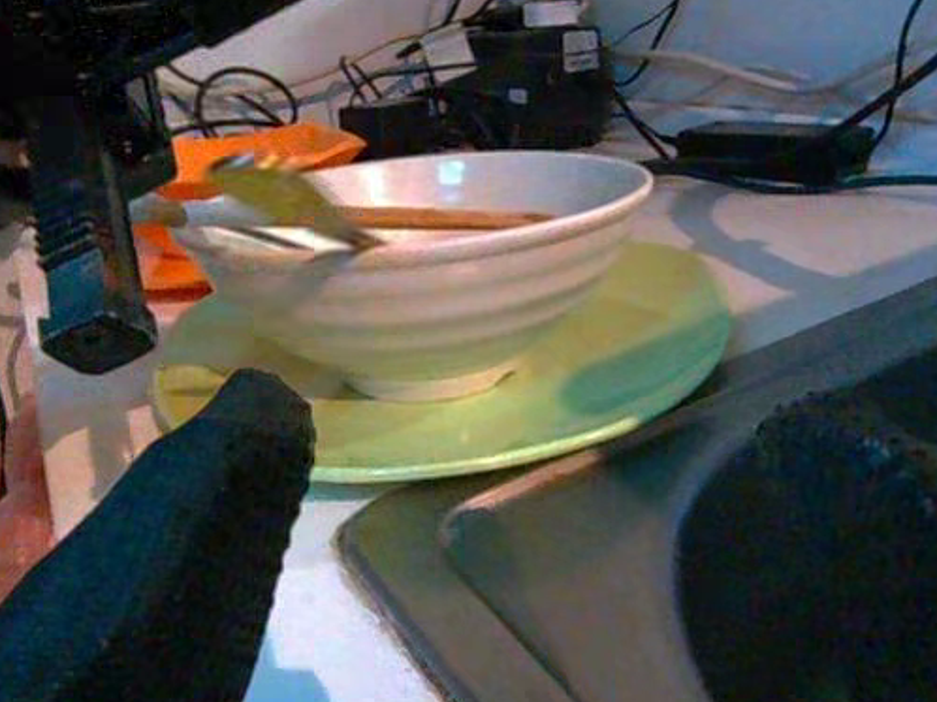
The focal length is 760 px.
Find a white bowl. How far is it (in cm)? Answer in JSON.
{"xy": [429, 315], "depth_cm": 20.5}
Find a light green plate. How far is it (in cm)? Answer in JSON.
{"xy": [648, 337], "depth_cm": 28.0}
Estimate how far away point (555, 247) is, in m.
0.20
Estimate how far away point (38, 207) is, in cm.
15.0
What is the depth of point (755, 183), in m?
0.50
